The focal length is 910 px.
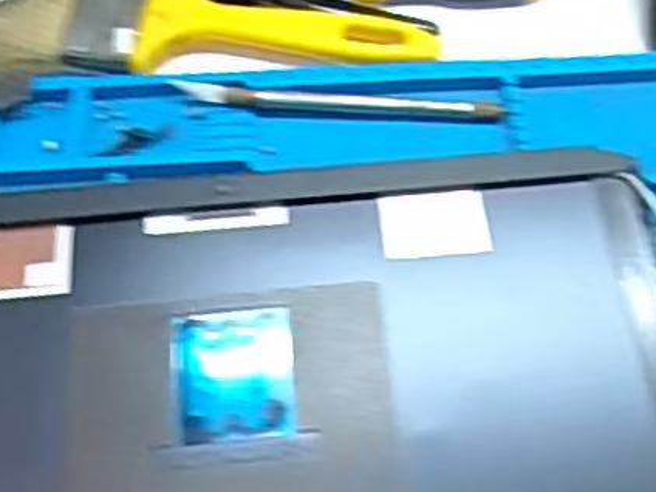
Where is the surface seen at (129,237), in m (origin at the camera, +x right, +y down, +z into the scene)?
(-0.082, -0.004, 0.385)

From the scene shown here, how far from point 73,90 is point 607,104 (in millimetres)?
251

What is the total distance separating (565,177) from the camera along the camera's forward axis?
394 millimetres

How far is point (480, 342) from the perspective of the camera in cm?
36.0

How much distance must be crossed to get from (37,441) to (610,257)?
0.237 metres

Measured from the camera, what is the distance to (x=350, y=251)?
381mm

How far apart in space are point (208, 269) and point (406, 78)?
0.136m

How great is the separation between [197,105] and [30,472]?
178 millimetres

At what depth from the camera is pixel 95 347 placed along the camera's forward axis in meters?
0.363

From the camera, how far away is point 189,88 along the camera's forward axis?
0.430 meters

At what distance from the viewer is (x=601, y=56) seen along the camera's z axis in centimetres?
44.9

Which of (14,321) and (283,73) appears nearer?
(14,321)

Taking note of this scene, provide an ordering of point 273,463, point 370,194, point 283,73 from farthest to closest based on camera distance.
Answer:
1. point 283,73
2. point 370,194
3. point 273,463

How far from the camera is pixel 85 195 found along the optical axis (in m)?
0.399

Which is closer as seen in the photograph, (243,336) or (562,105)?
(243,336)

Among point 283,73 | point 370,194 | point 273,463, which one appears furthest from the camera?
point 283,73

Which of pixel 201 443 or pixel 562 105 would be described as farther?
pixel 562 105

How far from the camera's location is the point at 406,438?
0.344m

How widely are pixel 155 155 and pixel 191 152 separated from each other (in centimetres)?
1.6

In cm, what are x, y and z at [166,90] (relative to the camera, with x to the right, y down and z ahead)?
(-7.5, -7.3, 43.0)

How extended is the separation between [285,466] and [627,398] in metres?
0.134

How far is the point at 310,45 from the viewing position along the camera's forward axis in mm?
437

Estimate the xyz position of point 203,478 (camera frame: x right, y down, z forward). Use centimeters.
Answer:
(-4.5, 8.5, 33.8)
